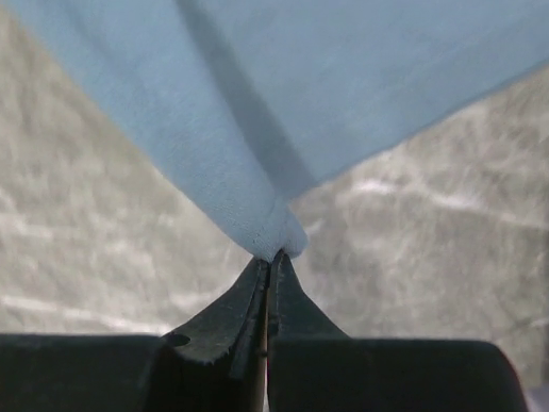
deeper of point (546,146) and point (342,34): point (546,146)
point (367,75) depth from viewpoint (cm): 16.2
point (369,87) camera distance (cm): 16.4
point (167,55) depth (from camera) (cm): 15.5
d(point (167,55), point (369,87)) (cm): 7.8
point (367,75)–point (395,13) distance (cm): 2.4
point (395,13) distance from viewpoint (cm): 15.2
